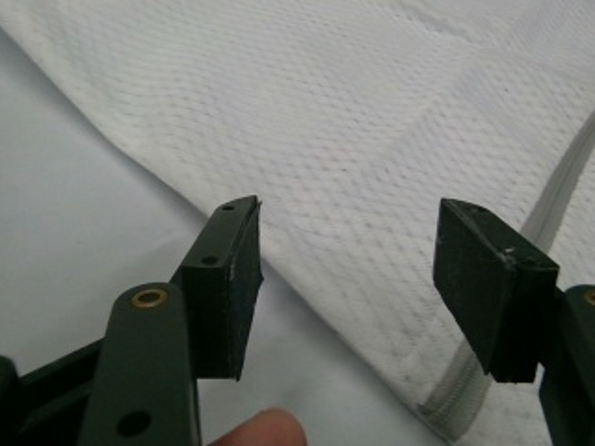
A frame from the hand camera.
Is the zipper located at (584, 158) located more distant from the camera compared to the point at (564, 275)? (Y/N)
Y
How far does the camera sit from the point at (173, 69)? Give it in centimeters.
18.3
What's the range from the camera to the point at (93, 58)? Give it in centimeters.
18.0
What distance is the point at (569, 331) from the camera at? Give it in centimeters.
6.3
Distance, the point at (564, 275) to the zipper located at (584, 158)? Give it in centimeters.
7.8
Would you say the point at (304, 51) or the point at (229, 329) is farther from the camera?
point at (304, 51)
Give the depth of the point at (173, 311) relative to the camera. Give it in centimeters.
6.7
